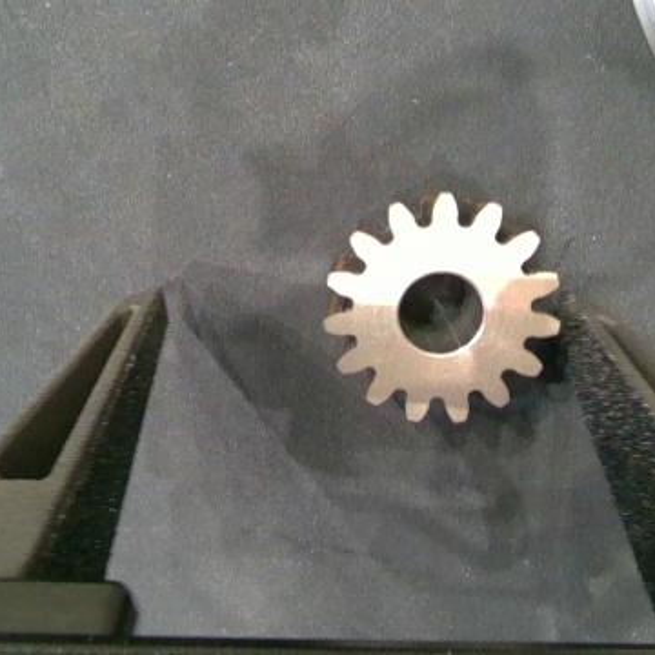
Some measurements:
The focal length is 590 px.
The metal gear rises 1.1 inches from the table.
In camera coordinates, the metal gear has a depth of 5.0 inches.
